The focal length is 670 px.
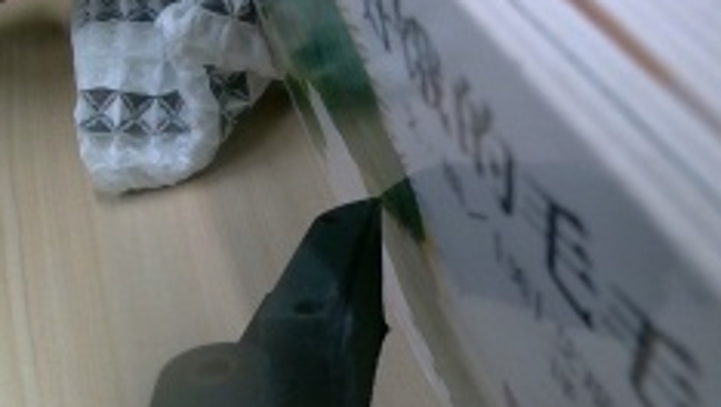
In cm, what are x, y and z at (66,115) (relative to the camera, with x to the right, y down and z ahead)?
(-10.1, -3.0, 25.0)

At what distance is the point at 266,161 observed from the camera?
21.4cm

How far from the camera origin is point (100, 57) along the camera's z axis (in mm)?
222

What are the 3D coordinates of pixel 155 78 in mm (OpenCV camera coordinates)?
(-62, -38, 216)

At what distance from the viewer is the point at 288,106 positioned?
0.228m

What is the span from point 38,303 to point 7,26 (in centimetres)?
14.9

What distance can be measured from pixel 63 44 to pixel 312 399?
243 millimetres

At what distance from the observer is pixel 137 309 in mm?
189

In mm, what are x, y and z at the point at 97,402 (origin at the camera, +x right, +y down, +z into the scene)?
(-64, 49, 174)

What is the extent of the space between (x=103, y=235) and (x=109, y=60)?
0.182 ft

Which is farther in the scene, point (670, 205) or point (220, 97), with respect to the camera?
point (220, 97)

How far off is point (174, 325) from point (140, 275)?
0.070 feet

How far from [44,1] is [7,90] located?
0.057m

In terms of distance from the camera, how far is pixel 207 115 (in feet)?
0.688

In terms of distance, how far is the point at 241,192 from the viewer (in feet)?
0.683

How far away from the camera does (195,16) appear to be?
0.197 m

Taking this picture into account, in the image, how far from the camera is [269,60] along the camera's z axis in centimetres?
21.0

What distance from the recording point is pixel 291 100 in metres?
0.228
